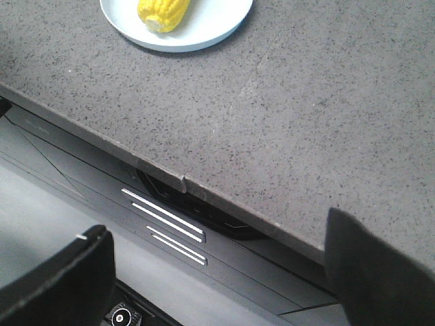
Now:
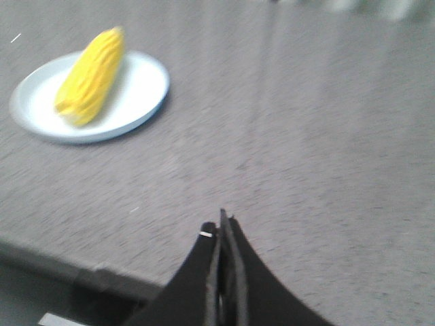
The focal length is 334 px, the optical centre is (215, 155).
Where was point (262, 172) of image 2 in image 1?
[342, 111]
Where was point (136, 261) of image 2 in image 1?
[215, 178]
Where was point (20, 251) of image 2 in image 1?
[113, 149]
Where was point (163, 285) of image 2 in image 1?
[236, 204]
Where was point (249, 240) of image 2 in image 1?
[320, 178]
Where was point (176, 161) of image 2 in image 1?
[257, 87]
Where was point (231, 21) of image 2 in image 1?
out of view
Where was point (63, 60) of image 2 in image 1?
out of view
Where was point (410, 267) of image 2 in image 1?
out of view
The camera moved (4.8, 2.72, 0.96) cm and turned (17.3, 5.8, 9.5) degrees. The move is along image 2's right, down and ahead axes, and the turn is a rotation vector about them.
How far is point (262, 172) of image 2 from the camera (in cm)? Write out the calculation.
In image 1: (342, 111)
Lens distortion: small
Without the rotation = (342, 111) rotated by (-17.3, -5.8, -9.5) degrees = (304, 195)
Shift in x = 304 − 262 = 42 px
Pixels from centre = 304 − 215 = 89 px
Depth = (focal length × move right − pixels from centre × move ahead) ÷ shift = (334 × 4.8 − 89 × 0.96) ÷ 42 = (1603.2 − 85.44) ÷ 42 = 1517.76 ÷ 42 = 36.1 cm
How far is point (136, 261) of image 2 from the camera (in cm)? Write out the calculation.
In image 1: (215, 178)
Lens distortion: small
Without the rotation = (215, 178) rotated by (-17.3, -5.8, -9.5) degrees = (193, 287)
Shift in x = 193 − 136 = 57 px
Pixels from centre = 193 − 215 = -22 px
Depth = (focal length × move right − pixels from centre × move ahead) ÷ shift = (334 × 4.8 − (-22) × 0.96) ÷ 57 = (1603.2 − (-21.12)) ÷ 57 = 1624.32 ÷ 57 = 28.5 cm
